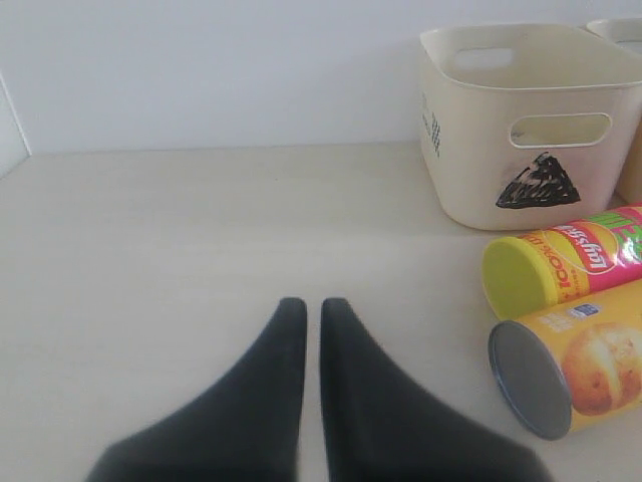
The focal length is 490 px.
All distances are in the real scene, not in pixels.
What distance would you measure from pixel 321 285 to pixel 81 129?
431 millimetres

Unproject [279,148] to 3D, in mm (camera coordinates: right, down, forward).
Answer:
(-54, -96, 673)

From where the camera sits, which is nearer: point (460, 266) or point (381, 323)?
point (381, 323)

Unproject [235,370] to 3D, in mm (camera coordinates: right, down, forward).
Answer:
(-13, 24, 80)

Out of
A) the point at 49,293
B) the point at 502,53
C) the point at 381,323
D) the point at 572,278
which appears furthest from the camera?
the point at 502,53

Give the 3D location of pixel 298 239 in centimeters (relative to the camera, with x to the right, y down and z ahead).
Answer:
(-2.0, 2.0, 48.3)

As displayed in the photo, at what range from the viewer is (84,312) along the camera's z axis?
409 mm

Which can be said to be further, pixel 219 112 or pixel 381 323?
pixel 219 112

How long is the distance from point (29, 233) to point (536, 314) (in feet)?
1.59

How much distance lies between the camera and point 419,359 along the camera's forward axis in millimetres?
350

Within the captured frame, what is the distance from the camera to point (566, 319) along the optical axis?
0.29 metres

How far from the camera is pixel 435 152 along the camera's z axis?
52.0 centimetres

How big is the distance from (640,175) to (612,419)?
0.27m

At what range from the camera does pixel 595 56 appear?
1.703ft

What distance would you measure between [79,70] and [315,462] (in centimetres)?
54.6

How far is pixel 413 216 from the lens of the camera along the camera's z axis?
20.10 inches

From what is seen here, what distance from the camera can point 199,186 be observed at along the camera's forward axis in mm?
587

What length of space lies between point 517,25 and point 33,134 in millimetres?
630

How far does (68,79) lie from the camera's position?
62.2cm

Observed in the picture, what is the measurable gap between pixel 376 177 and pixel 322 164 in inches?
2.98

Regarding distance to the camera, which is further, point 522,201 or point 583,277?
point 522,201

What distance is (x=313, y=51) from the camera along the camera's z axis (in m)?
0.61

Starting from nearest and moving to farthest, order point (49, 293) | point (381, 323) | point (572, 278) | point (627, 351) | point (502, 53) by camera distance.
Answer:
point (627, 351), point (572, 278), point (381, 323), point (49, 293), point (502, 53)
